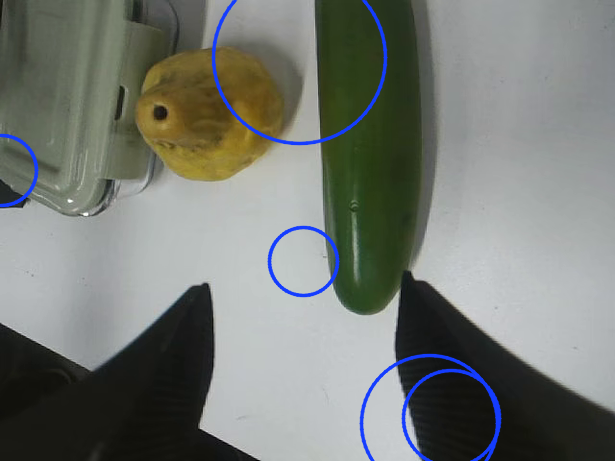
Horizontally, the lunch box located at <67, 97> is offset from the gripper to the left.
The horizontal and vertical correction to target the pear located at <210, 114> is 40 mm left and 26 mm up.
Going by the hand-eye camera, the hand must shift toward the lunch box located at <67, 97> up.
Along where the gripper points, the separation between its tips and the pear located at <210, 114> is 111 mm.
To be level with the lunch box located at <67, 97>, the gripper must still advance 162 mm.
